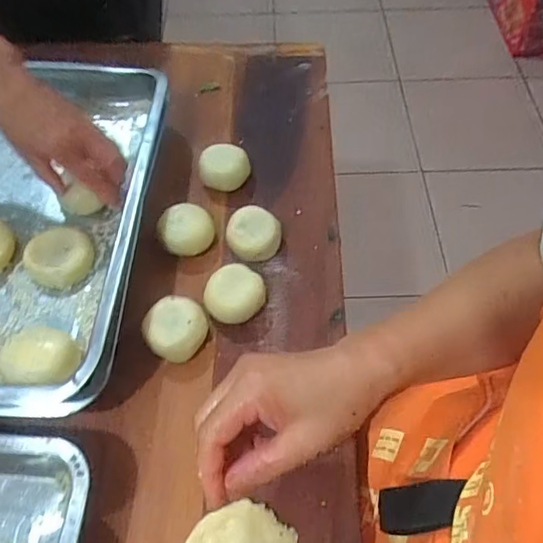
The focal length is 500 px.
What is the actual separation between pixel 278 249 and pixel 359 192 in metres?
1.19

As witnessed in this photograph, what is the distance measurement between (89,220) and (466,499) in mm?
413

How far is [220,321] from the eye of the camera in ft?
1.53

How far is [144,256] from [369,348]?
24.7 cm

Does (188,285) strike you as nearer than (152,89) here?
Yes

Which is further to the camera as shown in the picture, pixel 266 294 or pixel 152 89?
pixel 152 89

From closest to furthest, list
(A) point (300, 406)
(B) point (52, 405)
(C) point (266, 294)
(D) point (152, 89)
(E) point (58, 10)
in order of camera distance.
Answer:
(A) point (300, 406)
(B) point (52, 405)
(C) point (266, 294)
(D) point (152, 89)
(E) point (58, 10)

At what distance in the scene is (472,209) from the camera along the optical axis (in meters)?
1.61

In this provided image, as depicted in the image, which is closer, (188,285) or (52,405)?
(52,405)

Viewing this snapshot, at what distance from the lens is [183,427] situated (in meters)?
0.42

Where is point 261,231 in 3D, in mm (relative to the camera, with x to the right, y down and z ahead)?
(-10, -39, 495)

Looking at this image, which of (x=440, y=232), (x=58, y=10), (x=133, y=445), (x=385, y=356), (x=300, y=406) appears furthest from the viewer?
(x=440, y=232)

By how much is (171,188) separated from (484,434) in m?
0.38

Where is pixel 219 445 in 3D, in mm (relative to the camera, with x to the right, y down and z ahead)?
(-32, 105, 306)

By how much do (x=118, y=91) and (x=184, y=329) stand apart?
1.077 ft

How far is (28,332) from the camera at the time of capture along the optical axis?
0.41 metres

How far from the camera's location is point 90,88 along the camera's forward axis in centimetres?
61.0

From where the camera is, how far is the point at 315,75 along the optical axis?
2.270 ft

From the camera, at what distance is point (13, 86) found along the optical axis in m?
0.43

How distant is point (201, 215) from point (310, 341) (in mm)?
169

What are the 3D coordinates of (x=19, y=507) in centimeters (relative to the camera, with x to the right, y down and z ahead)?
(-19.0, 17.8, 38.1)

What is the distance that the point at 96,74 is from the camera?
23.22 inches

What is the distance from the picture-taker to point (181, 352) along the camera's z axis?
0.44 metres
